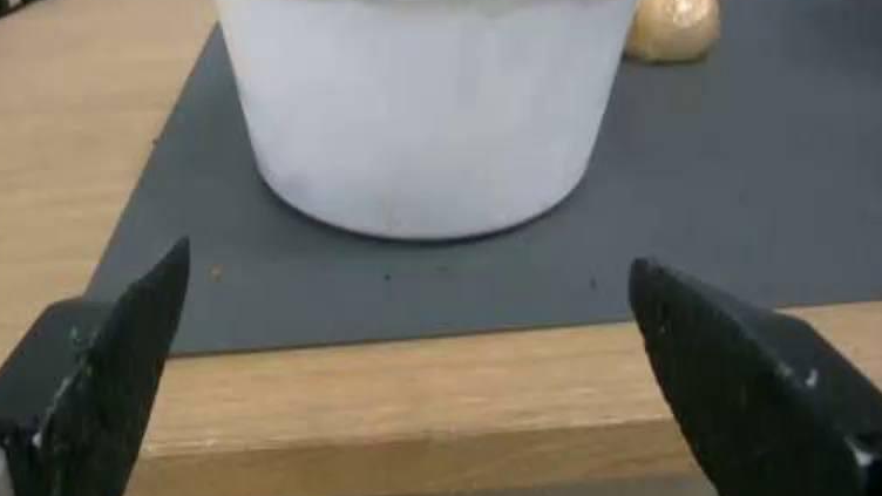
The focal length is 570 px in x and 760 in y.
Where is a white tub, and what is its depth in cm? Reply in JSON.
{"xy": [423, 36], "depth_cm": 21.1}
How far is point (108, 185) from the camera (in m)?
0.329
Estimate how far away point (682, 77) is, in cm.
40.1
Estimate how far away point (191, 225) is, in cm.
29.0
